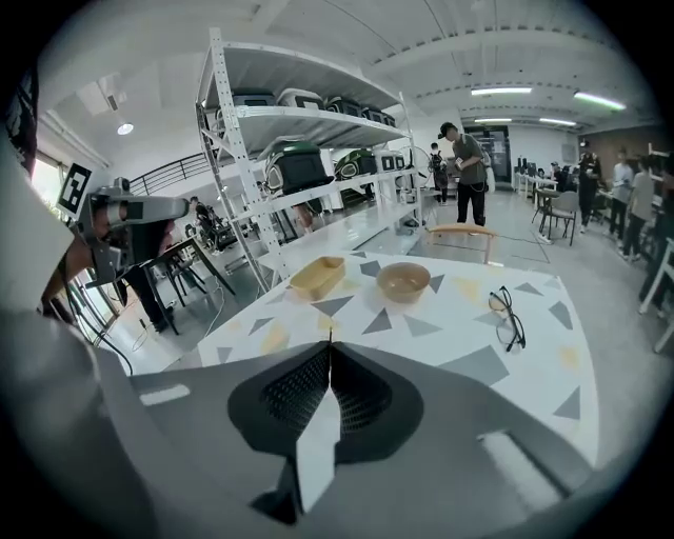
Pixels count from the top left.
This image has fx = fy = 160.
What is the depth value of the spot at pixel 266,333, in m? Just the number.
0.334
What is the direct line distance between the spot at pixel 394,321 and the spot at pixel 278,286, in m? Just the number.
0.379
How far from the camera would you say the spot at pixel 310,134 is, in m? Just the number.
0.925
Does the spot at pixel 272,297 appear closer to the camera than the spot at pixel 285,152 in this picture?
yes
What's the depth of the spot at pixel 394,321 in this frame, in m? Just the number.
0.285
